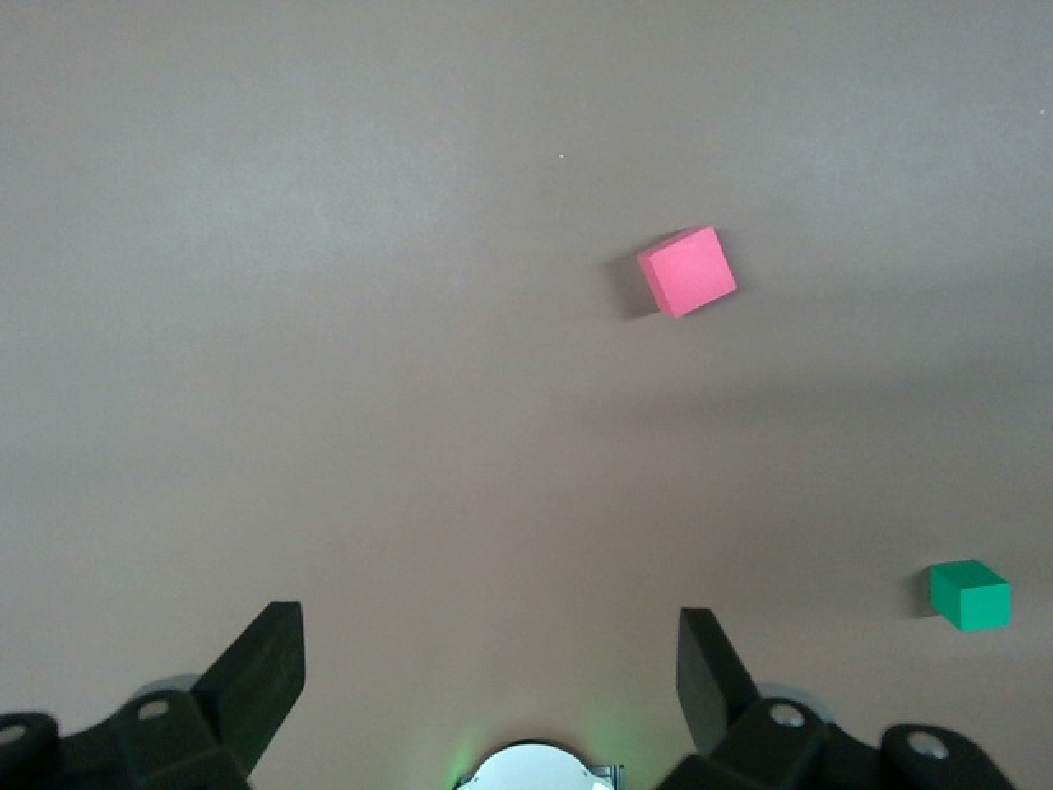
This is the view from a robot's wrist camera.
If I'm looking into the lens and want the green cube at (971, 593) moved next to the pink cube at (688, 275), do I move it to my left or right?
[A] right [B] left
A
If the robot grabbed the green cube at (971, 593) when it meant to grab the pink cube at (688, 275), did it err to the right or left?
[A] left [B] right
B
